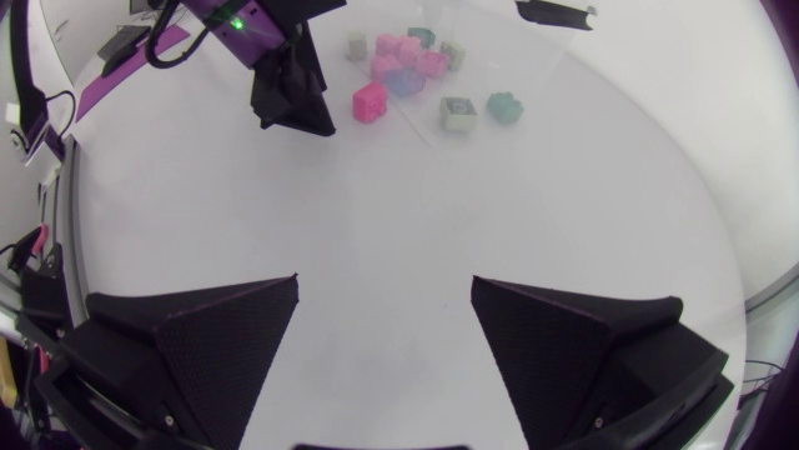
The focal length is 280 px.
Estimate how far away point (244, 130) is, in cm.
27.3
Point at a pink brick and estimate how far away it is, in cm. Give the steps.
Position in the image: (370, 98)
Endpoints: (353, 103), (386, 103)
Apparent span = 386 - 353 = 33 px
True span ~ 3.3 cm
Depth = focal length * true span / apparent span = 280 * 3.3 / 33 = 28.0 cm
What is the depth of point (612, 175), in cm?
27.8
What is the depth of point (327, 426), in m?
0.14
